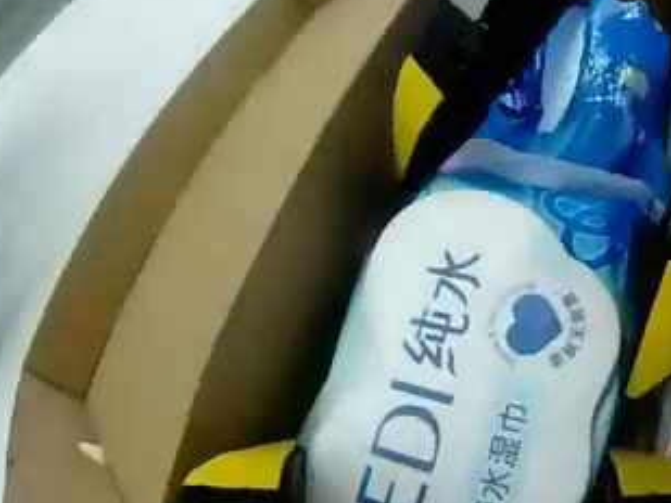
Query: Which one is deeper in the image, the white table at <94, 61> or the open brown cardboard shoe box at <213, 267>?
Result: It would be the white table.
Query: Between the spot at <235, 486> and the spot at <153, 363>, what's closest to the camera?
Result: Going with the spot at <235, 486>.
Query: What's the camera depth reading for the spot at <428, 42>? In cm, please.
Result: Roughly 12.1 cm from the viewpoint.
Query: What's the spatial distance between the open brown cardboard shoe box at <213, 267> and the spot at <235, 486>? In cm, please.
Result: Close to 6.9 cm.
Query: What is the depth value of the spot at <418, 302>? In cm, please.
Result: Around 12.2 cm.
